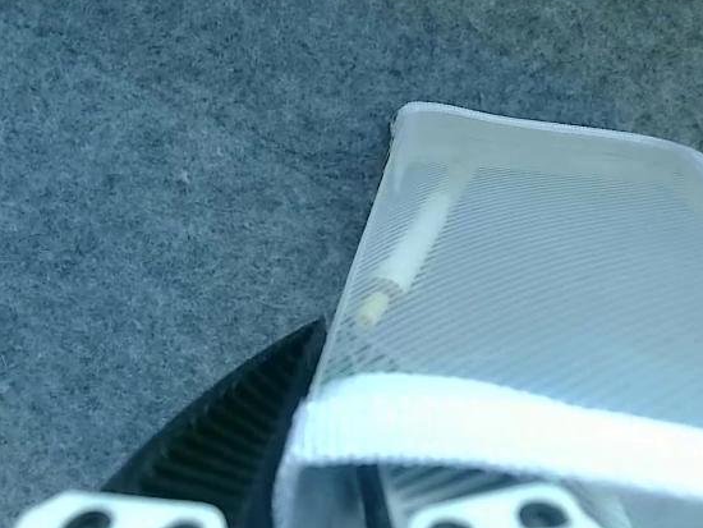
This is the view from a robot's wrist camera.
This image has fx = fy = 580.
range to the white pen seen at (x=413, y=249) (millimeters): 240
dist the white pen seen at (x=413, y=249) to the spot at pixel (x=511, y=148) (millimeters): 60
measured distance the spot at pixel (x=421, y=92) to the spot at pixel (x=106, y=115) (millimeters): 141
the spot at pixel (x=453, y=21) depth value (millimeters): 259
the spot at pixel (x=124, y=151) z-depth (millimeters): 258
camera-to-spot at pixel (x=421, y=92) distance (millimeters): 259
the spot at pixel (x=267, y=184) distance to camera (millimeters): 260
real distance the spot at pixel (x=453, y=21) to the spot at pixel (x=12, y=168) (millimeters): 208
